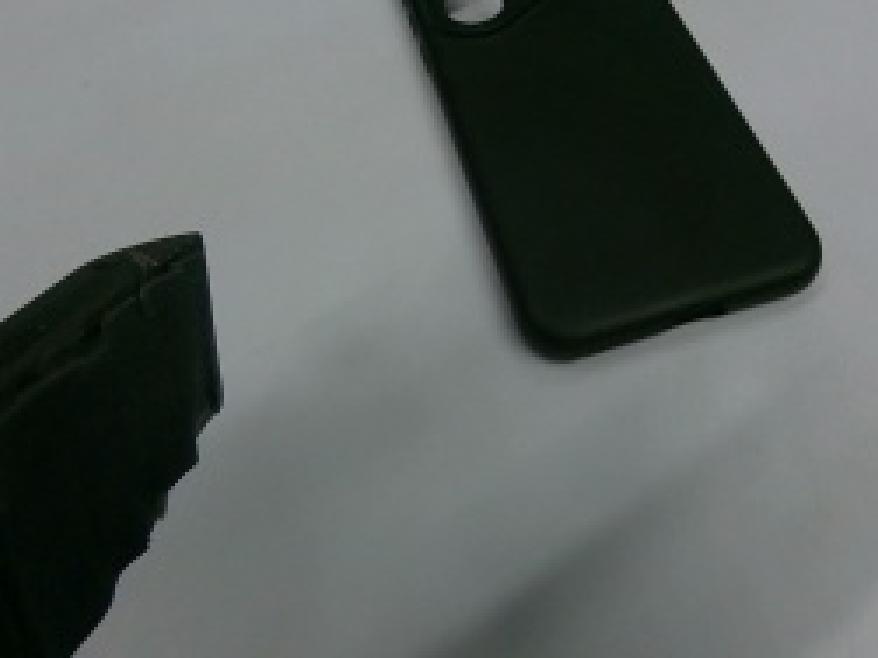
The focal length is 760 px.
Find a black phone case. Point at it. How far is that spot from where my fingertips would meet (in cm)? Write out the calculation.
Where the fingertips would meet: pixel (582, 289), depth ≈ 11.4 cm
Black phone case: pixel (645, 218), depth ≈ 18.8 cm
Ahead = object depth - fingertip depth = 18.8 - 11.4 = 7.4 cm
Right of the fingertips ≈ 2.2 cm
Down from the fingertips ≈ -1.2 cm
Distance = sqrt(ahead^2 + right^2 + down^2) = sqrt(7.4^2 + 2.2^2 + (-1.2)^2) = 7.8 cm
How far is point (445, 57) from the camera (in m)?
0.218
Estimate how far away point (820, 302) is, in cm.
18.6
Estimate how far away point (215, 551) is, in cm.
15.6
